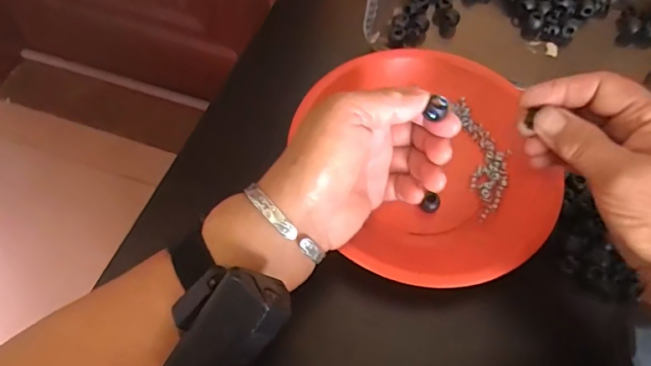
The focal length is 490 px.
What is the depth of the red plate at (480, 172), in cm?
36.7
